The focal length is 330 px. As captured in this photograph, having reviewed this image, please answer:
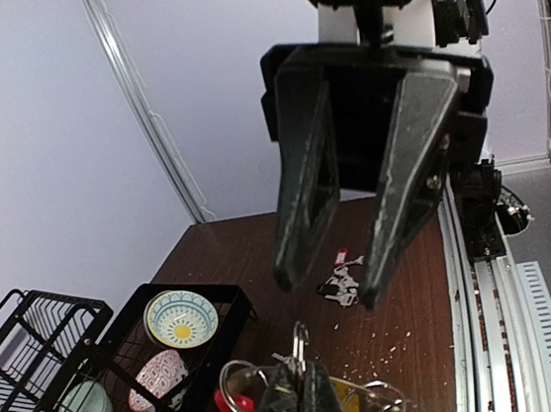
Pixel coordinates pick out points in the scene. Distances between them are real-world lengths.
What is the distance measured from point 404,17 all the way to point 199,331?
57.3cm

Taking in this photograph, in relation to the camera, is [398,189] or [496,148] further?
[496,148]

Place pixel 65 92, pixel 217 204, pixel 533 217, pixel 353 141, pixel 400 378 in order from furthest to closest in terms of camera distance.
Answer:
pixel 217 204 → pixel 65 92 → pixel 533 217 → pixel 400 378 → pixel 353 141

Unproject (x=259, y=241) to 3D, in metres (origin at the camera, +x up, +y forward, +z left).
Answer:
(-0.084, 0.785, 0.038)

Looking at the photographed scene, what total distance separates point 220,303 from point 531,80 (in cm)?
80.0

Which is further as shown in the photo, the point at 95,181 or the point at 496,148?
the point at 95,181

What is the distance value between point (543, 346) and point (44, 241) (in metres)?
0.889

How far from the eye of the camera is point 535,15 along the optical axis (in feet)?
1.468

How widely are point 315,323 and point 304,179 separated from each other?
46.9 cm

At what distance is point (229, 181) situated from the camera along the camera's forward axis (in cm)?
94.7

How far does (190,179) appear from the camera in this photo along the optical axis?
984 mm

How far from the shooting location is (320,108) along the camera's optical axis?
4.32 inches

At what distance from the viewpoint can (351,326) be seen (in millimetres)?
487

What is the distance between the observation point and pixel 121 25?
0.746 m

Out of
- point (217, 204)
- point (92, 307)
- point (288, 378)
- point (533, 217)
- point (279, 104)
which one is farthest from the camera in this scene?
point (217, 204)

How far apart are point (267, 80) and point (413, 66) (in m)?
0.064

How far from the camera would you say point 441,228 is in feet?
1.913

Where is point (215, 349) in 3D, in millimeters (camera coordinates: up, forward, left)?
(-218, 470, 94)

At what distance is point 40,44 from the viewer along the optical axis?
0.594 metres

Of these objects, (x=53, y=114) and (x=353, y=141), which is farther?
(x=53, y=114)

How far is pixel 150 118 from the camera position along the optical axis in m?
0.887

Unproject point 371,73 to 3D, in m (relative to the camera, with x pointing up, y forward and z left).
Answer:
(0.049, 0.112, -0.035)

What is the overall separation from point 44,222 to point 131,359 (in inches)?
13.20
